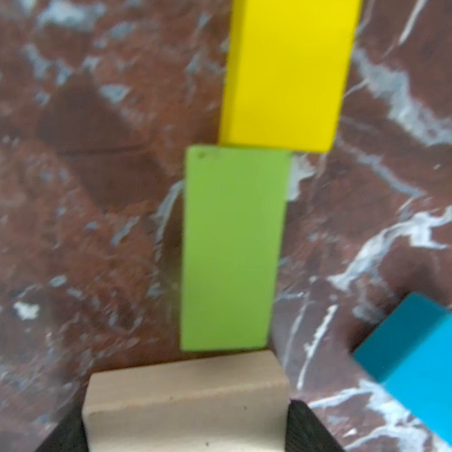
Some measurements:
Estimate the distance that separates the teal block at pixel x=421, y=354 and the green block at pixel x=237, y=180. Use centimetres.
The vector from the teal block at pixel x=421, y=354 to the green block at pixel x=237, y=180 has a length of 7.7 centimetres.

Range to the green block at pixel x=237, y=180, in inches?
The depth of the green block at pixel x=237, y=180 is 2.7 inches.

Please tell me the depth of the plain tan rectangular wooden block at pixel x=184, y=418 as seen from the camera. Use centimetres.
In camera coordinates, the plain tan rectangular wooden block at pixel x=184, y=418 has a depth of 8.4 centimetres.

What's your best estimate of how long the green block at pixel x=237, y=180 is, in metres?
Physically, the green block at pixel x=237, y=180 is about 0.049 metres in length.

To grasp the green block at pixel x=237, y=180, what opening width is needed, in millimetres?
The green block at pixel x=237, y=180 measures 25 millimetres across.

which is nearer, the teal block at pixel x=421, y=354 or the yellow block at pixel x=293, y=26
Depth-wise, of the teal block at pixel x=421, y=354 and the yellow block at pixel x=293, y=26, the nearer is the yellow block.

